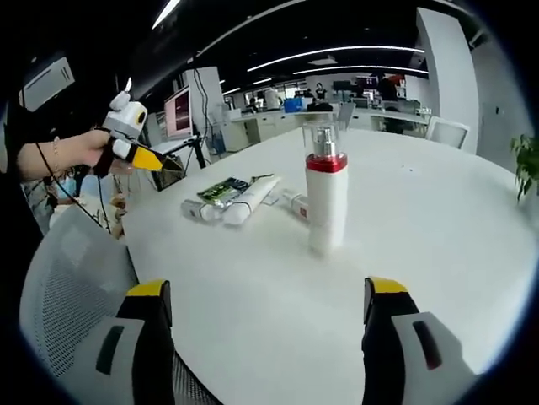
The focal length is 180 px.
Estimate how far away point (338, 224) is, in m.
0.197
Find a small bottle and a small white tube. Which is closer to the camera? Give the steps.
Small bottle: pixel (326, 162), depth ≈ 16.2 cm
Small white tube: pixel (249, 200), depth ≈ 33.8 cm
Depths: 16.2 < 33.8
Closer to the camera: small bottle
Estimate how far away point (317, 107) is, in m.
2.373
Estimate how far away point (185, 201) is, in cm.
38.4
